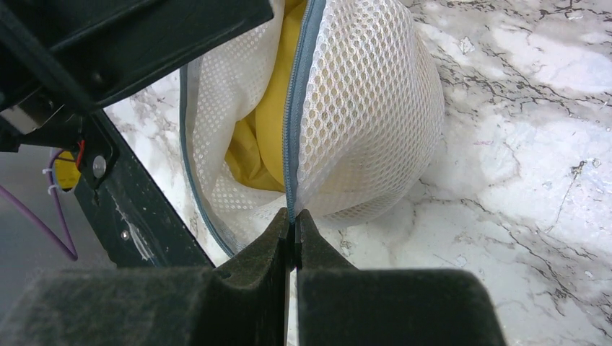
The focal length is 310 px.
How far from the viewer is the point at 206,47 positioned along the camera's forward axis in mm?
125

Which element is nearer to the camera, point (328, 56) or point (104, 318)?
point (104, 318)

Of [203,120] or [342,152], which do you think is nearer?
[342,152]

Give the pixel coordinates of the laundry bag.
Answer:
(368, 108)

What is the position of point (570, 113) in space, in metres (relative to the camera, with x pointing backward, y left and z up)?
(-0.177, -0.150, 0.035)

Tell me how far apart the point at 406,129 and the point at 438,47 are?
10.0 centimetres

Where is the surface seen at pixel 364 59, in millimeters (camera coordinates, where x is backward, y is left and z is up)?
(-128, -23, 47)

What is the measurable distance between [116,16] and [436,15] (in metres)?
0.20

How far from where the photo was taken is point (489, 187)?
19.5cm

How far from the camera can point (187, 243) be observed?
326mm

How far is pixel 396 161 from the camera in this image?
0.515 ft

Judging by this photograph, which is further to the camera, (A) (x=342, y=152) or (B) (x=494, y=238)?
(B) (x=494, y=238)

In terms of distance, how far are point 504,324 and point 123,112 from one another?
17.52 inches

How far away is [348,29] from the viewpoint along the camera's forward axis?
0.414 feet

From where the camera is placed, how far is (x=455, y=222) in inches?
8.03

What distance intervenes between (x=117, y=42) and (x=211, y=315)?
123 mm

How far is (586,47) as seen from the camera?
175 mm

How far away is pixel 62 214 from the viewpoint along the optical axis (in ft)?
1.49
